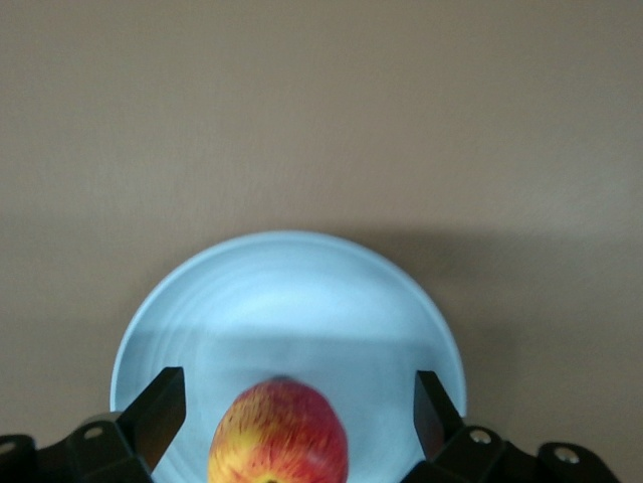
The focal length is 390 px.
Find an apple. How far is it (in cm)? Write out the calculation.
Pixel: (279, 431)
Edge pixels: (216, 430), (344, 430)
Apparent span = 344 - 216 = 128 px
Actual span ≈ 6.7 cm
Distance = focal length * actual span / apparent span = 390 * 6.7 / 128 = 20.4 cm
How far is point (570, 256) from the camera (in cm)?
24.1
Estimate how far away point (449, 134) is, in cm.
23.7
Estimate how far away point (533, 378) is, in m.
0.25
